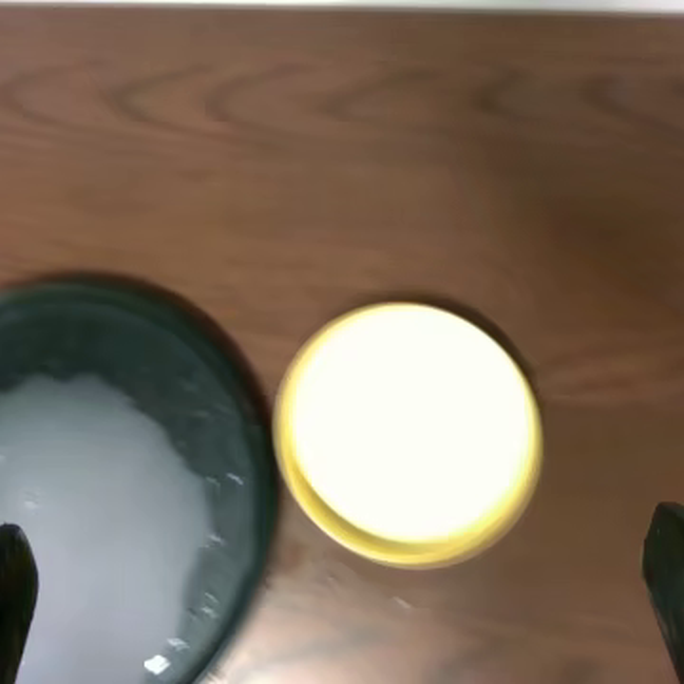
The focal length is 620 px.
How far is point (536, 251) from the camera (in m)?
0.504
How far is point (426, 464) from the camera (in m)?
0.466
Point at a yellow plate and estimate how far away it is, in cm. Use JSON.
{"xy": [405, 430], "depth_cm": 47.3}
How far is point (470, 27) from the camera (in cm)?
56.1
